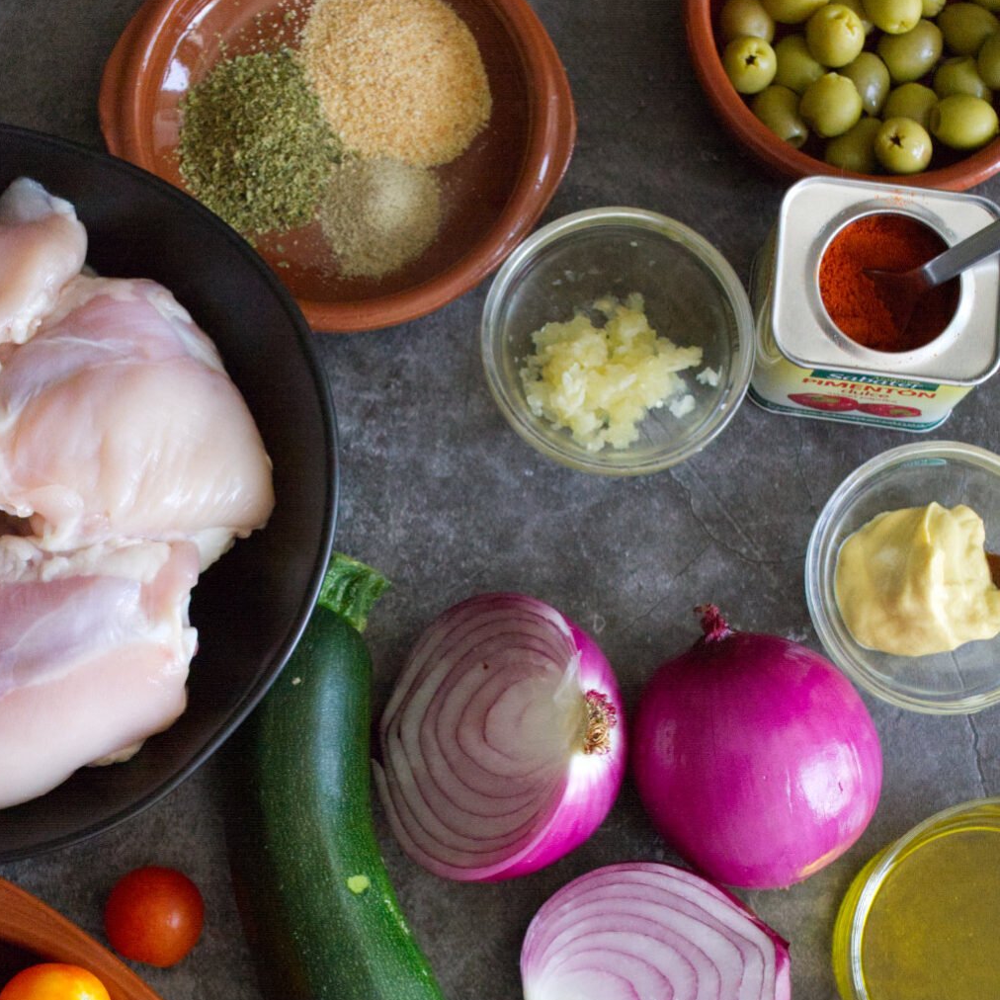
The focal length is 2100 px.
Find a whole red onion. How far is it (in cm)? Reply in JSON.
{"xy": [753, 757], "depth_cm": 56.5}
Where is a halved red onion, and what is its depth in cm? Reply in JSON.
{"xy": [501, 740], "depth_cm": 58.1}
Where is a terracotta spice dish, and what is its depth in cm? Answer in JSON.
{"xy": [257, 17], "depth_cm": 58.9}
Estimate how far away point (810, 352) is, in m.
0.556
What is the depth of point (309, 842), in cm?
56.7
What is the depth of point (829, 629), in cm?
58.9
